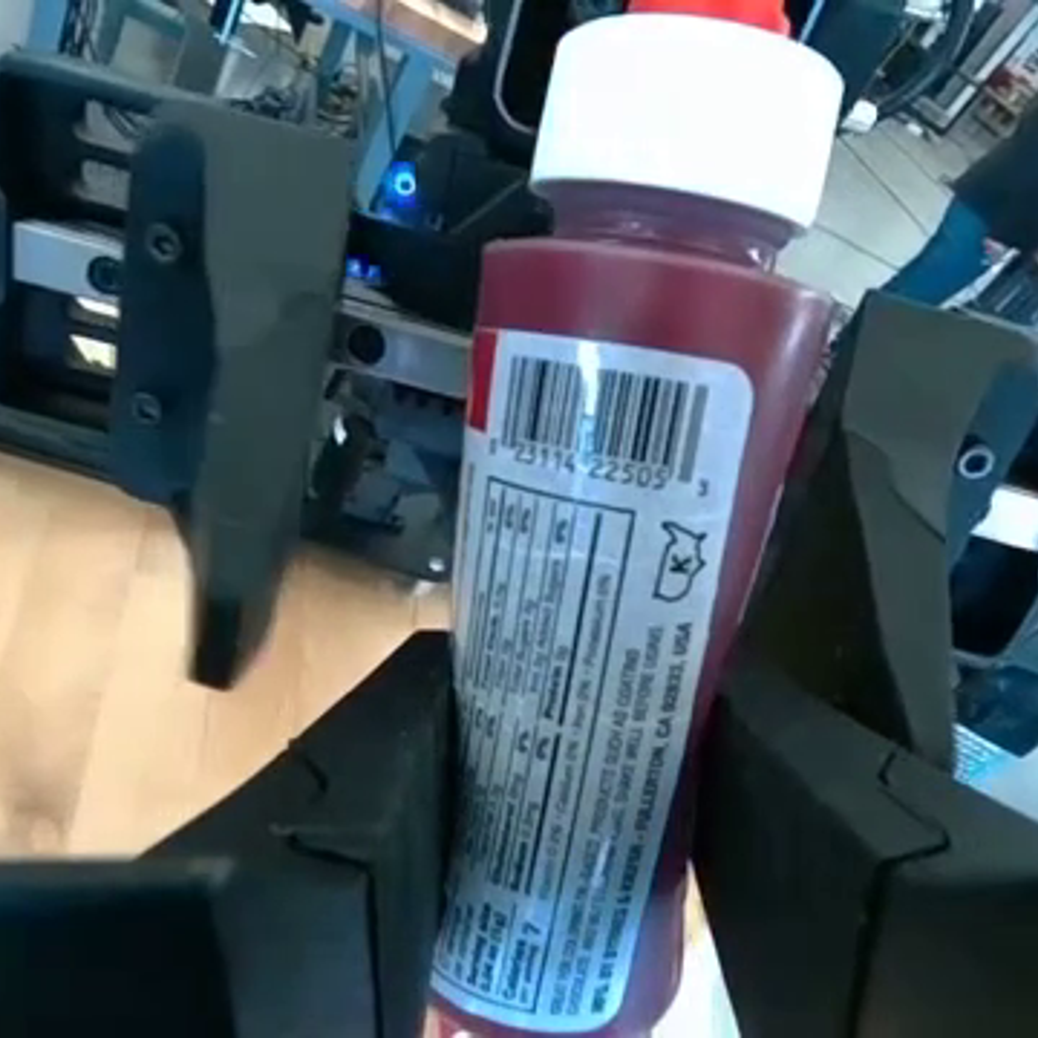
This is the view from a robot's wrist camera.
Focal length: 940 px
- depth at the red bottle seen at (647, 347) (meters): 0.08
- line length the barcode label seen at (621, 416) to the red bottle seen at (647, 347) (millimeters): 6
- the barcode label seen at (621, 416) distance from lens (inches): 3
